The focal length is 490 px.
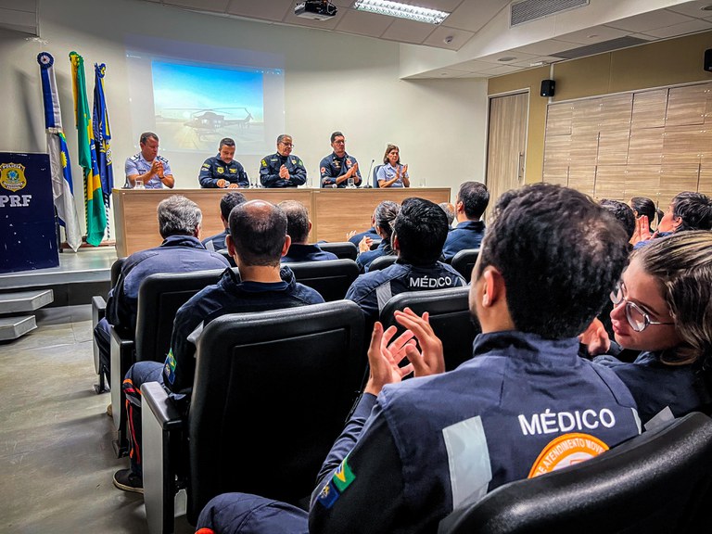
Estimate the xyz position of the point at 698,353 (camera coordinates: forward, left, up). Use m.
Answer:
(0.88, -0.62, -0.16)

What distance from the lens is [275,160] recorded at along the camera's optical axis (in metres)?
5.81

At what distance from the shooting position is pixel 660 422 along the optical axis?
0.85 meters

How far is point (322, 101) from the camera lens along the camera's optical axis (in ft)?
25.1

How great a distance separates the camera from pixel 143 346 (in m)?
1.93

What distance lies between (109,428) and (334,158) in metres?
4.41

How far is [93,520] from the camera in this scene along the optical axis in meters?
1.77

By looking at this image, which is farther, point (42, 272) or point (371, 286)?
point (42, 272)

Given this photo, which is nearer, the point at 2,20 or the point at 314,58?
the point at 2,20

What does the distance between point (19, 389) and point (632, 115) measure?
23.0ft

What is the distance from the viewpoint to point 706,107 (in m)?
5.53

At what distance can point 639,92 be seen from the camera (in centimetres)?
618

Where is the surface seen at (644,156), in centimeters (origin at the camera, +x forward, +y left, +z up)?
(619, -365, 140)

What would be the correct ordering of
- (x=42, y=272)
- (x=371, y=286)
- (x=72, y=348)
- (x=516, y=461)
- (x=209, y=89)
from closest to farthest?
1. (x=516, y=461)
2. (x=371, y=286)
3. (x=72, y=348)
4. (x=42, y=272)
5. (x=209, y=89)

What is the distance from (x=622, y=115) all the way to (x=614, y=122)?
137 mm

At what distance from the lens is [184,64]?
21.7 feet

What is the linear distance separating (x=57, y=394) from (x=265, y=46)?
585 cm

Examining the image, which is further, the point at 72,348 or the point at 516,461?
the point at 72,348

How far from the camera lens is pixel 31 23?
16.5 feet

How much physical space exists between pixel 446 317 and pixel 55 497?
1.67 metres

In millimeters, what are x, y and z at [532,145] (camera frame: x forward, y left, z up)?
(7672, -2765, 1909)

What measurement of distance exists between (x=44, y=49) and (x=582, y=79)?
6854mm

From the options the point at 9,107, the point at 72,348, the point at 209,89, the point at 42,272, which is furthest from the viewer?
the point at 209,89
